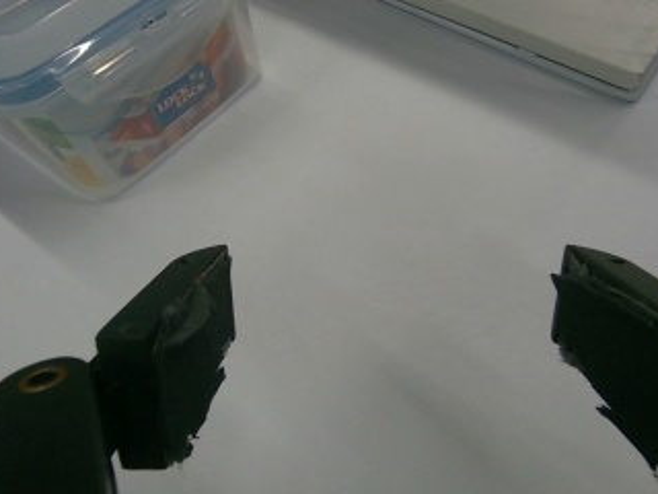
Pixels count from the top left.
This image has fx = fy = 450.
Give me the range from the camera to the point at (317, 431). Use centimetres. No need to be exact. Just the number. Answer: 15
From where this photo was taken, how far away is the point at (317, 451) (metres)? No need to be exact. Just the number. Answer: 0.15
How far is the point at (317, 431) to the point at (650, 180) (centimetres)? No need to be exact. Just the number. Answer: 17
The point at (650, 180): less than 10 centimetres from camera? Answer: No
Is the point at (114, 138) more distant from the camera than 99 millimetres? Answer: Yes
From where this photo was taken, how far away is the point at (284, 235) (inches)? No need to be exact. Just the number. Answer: 8
